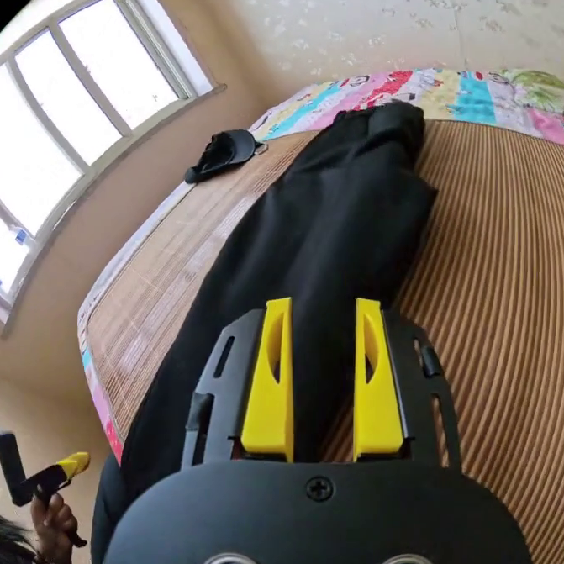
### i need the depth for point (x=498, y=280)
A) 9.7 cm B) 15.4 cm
B)

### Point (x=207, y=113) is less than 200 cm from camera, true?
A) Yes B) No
A)

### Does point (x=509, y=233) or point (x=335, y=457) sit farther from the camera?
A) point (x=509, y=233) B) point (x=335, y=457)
A)

